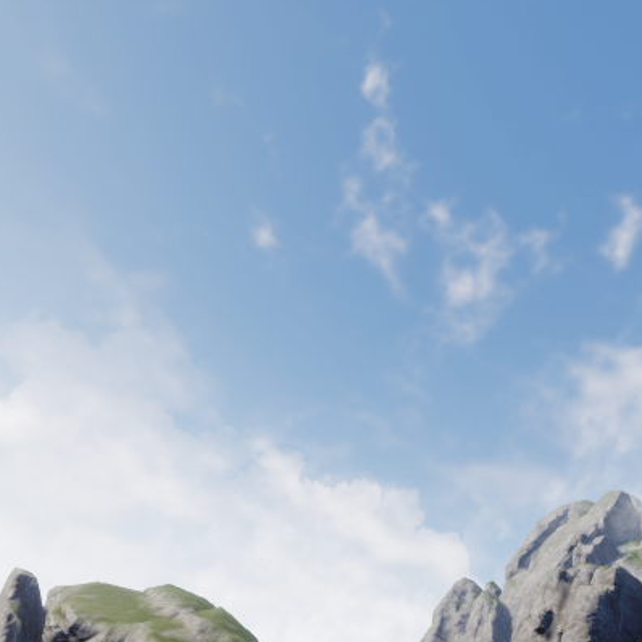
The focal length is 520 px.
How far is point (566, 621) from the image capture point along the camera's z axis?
6699cm

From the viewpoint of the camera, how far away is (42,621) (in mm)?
66749

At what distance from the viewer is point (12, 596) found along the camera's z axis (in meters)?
65.0

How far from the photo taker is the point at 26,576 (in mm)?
66842

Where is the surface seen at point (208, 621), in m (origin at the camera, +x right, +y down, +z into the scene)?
(-13.38, 37.27, 62.84)

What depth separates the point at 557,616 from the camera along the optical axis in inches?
2776

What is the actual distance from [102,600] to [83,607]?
3.73 metres

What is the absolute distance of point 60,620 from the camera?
62920mm

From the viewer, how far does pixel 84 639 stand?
6000cm

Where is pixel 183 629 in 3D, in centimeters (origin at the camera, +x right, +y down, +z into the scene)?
(-1623, 3752, 6182)

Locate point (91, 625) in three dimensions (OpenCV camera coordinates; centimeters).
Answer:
(-2646, 3584, 6092)

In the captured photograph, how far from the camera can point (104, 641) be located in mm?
58913

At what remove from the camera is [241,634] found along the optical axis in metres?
62.8
